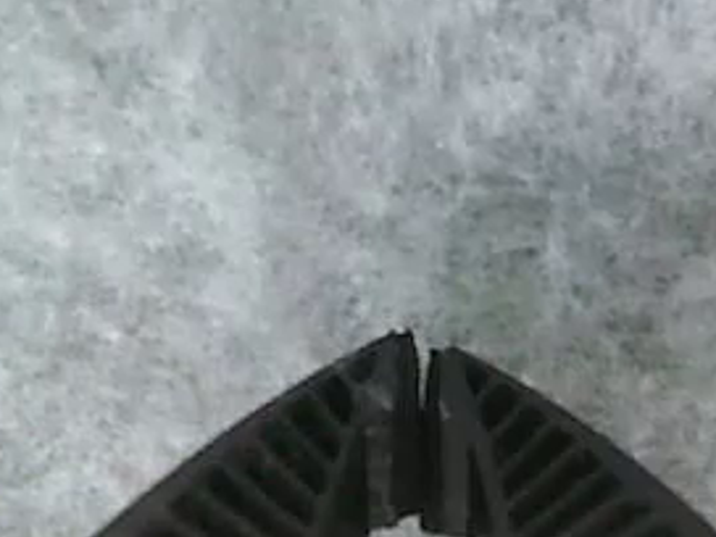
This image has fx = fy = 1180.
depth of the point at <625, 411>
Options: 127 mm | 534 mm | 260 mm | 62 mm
127 mm
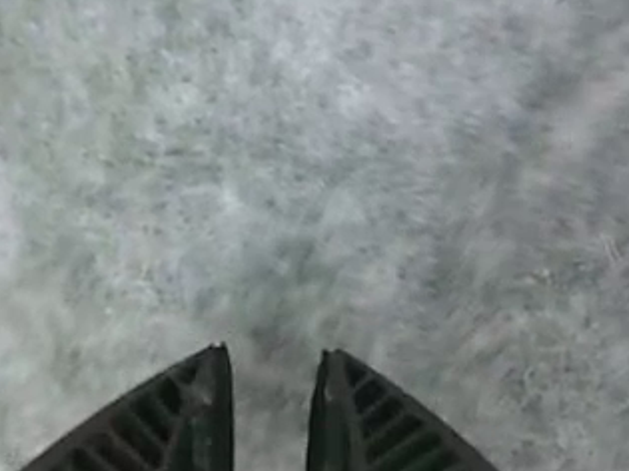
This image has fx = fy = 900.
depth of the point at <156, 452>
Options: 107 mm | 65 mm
107 mm
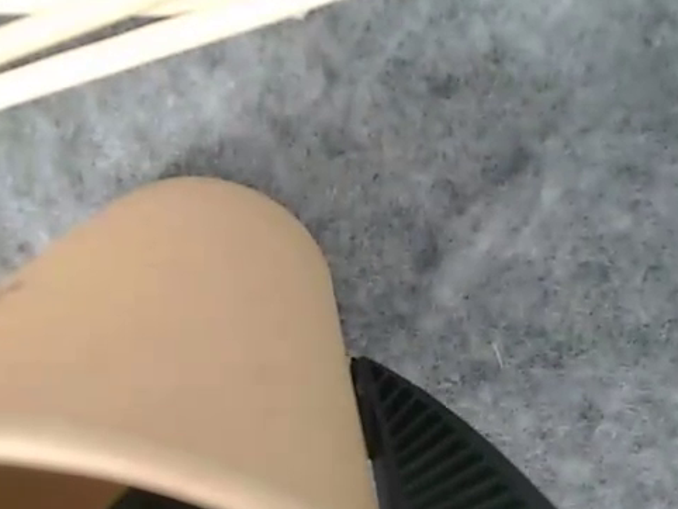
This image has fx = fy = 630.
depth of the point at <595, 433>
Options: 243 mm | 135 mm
135 mm
